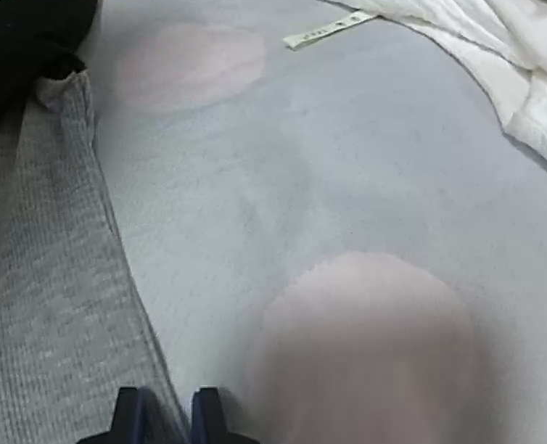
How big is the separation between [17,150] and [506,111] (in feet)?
0.690

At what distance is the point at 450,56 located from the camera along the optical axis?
0.636ft

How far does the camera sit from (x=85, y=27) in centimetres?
20.4

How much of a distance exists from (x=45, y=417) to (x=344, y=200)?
12.1 centimetres

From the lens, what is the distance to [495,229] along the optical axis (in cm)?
14.6

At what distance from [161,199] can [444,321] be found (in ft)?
0.340

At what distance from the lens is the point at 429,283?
0.447 ft

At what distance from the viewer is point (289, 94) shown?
180 mm

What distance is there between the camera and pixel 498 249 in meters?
0.142

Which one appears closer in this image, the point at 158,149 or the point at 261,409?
the point at 261,409

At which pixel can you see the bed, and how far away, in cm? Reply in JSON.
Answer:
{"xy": [317, 170], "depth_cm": 15.9}

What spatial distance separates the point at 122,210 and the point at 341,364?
91mm

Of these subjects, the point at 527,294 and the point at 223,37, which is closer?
the point at 527,294

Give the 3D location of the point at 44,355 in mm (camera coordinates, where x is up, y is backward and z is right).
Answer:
(-42, -124, -72)

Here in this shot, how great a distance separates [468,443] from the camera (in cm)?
11.0

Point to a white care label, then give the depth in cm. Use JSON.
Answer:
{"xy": [323, 33], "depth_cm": 20.3}

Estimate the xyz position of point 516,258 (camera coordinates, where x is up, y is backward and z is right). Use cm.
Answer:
(-0.9, -14.0, 8.6)

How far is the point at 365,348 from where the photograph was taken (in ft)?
0.414
